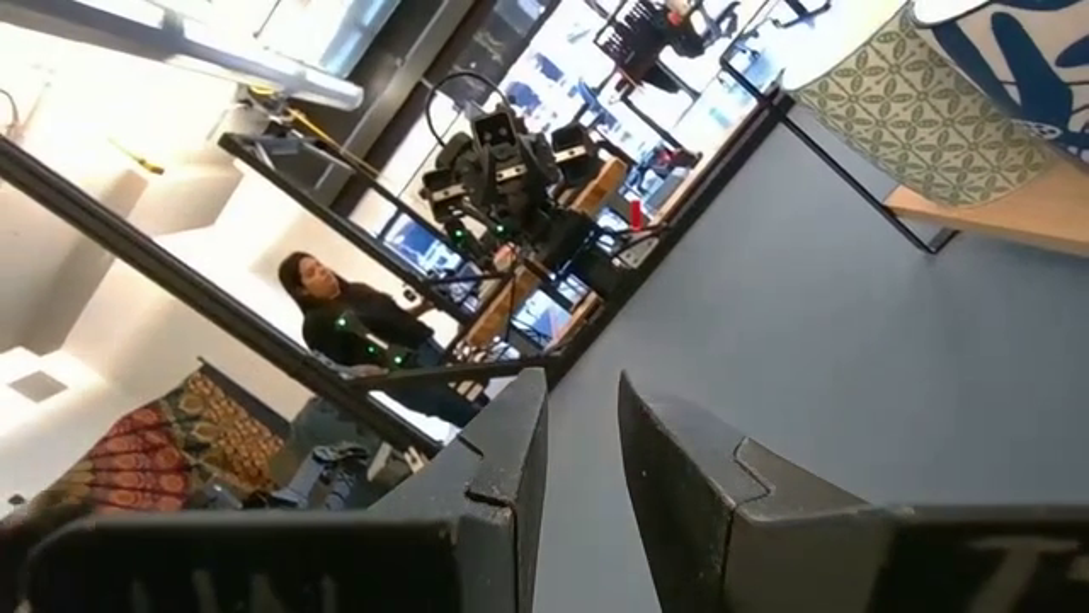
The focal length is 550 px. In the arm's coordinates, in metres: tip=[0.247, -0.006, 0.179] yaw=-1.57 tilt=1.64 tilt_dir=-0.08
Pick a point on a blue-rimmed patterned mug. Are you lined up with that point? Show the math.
Blue-rimmed patterned mug: pixel (1014, 41)
Going straight down, the gripper lands: below the image
Error right in the image: about 0.150 m
Error up in the image: about 0.083 m
Image right, in the arm's axes = (cos(yaw), sin(yaw)) = (cos(-1.57), sin(-1.57)) = (0.001, -1.000)
Image up, in the arm's axes = (-sin(yaw), cos(yaw)) = (1.000, 0.001)
Move = error right * image right + error up * image up = 0.150 * (0.001, -1.000) + 0.083 * (1.000, 0.001) = (0.083, -0.150) m
Target = tip + move = (0.247, -0.006) + (0.083, -0.150) = (0.330, -0.156) m
Length of the move = sqrt(0.083^2 + (-0.150)^2) = 0.171 m
Lined up (within 0.02 m)? 0.171 >= 0.02, so no
